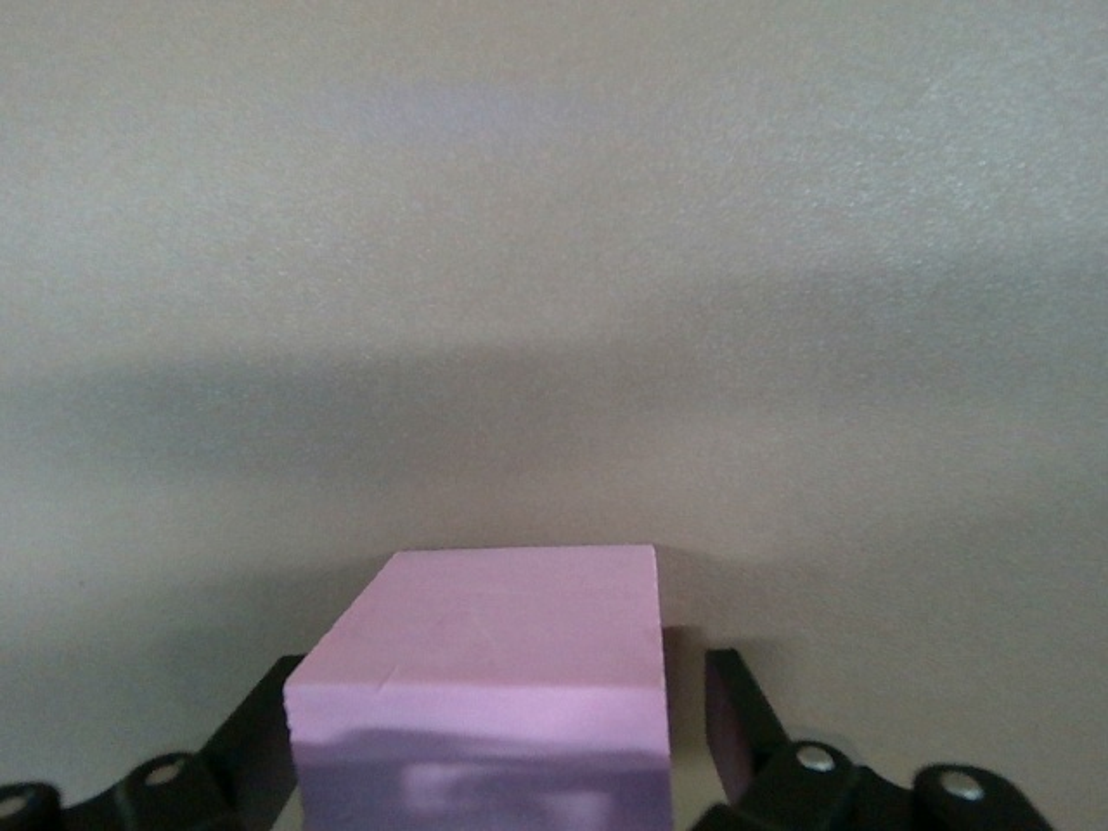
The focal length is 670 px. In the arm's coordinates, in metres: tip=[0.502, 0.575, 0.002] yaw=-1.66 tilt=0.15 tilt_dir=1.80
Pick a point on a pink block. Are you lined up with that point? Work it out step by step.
Pink block: pixel (482, 693)
Going straight down, the gripper lands at: (514, 660)
Offset right in the image ~ 0.007 m (measured parallel to the ground, though from here the point appears left of the landing spot)
Offset up in the image ~ 0.027 m (measured parallel to the ground, though from here the point appears below the landing spot)
Image right, in the arm's axes = (cos(yaw), sin(yaw)) = (cos(-1.66), sin(-1.66)) = (-0.089, -0.996)
Image up, in the arm's axes = (-sin(yaw), cos(yaw)) = (0.996, -0.089)
Move = offset right * image right + offset up * image up = 0.007 * (-0.089, -0.996) + 0.027 * (0.996, -0.089) = (0.026, -0.009) m
Goal = tip + move = (0.502, 0.575) + (0.026, -0.009) = (0.528, 0.566) m
Length of the move = sqrt(0.026**2 + (-0.009)**2) = 0.028 m
Lined up (within 0.02 m)? 0.028 >= 0.02, so no
